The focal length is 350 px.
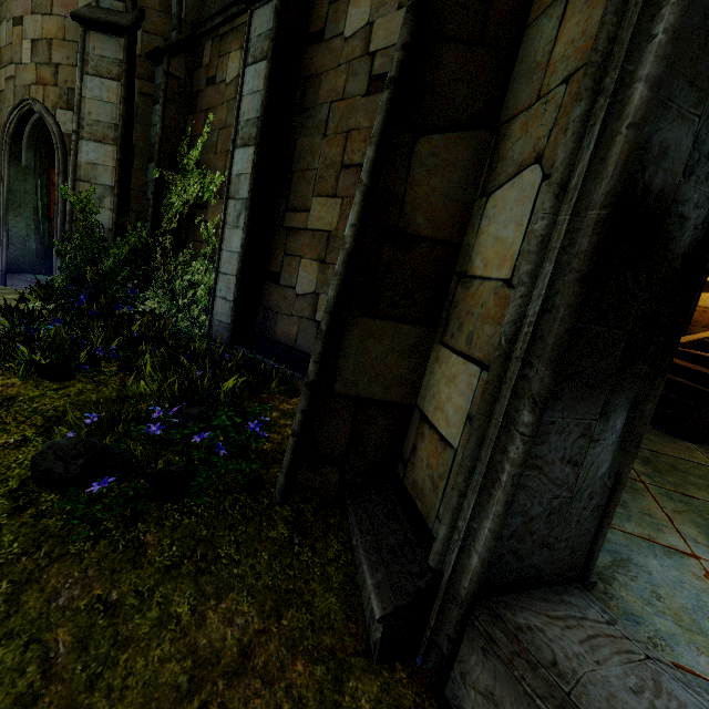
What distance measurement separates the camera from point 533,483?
59.2 inches

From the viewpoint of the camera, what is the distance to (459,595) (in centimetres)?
159

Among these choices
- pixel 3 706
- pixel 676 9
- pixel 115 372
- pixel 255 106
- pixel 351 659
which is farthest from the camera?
pixel 255 106

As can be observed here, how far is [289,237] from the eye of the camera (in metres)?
5.47

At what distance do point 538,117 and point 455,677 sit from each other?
103 inches

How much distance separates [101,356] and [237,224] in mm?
2679

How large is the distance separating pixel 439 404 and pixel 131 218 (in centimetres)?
848

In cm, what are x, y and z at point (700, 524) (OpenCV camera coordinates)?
(291, 143, 298)

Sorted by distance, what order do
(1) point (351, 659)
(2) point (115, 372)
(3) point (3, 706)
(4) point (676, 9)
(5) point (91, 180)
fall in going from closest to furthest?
(4) point (676, 9)
(3) point (3, 706)
(1) point (351, 659)
(2) point (115, 372)
(5) point (91, 180)

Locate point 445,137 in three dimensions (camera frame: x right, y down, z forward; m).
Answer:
(0.52, -1.23, 2.01)

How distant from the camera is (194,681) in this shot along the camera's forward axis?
1.47 metres

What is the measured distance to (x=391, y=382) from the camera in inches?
92.7

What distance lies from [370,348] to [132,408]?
2076 millimetres

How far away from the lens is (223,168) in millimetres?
6707

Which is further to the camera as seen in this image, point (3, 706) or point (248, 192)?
point (248, 192)

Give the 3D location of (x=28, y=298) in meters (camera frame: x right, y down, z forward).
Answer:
(-5.12, -0.88, 5.56)

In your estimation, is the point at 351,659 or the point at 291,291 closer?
the point at 351,659

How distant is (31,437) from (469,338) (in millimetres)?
3091

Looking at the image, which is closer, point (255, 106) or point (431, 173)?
point (431, 173)

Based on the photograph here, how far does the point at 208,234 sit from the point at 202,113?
2.65m

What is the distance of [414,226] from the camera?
212 cm

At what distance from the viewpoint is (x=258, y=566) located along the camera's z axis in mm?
1972

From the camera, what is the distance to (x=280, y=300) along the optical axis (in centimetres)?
558
